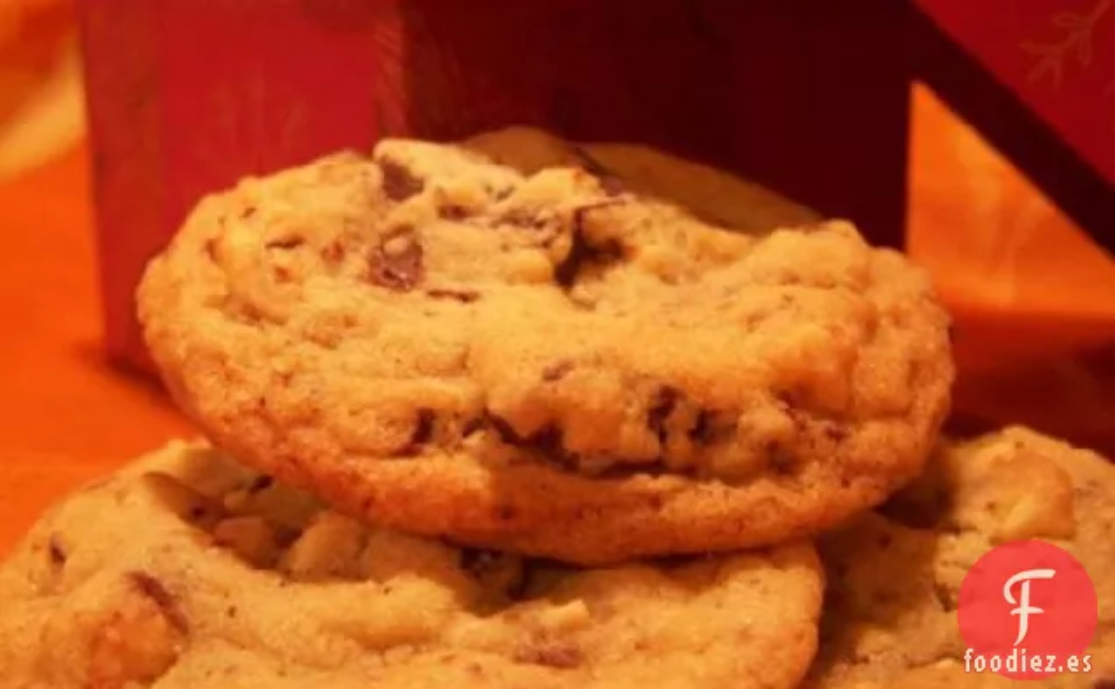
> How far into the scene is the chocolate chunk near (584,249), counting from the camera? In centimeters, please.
25.7 centimeters
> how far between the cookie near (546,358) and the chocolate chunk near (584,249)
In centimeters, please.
2.6 centimeters
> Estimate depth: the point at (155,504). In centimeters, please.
25.4 centimeters
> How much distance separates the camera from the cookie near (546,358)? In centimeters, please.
23.3 centimeters
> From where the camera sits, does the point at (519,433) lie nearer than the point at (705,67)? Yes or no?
yes
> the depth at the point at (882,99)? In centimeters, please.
34.2 centimeters
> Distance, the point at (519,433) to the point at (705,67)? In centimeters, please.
9.5 centimeters
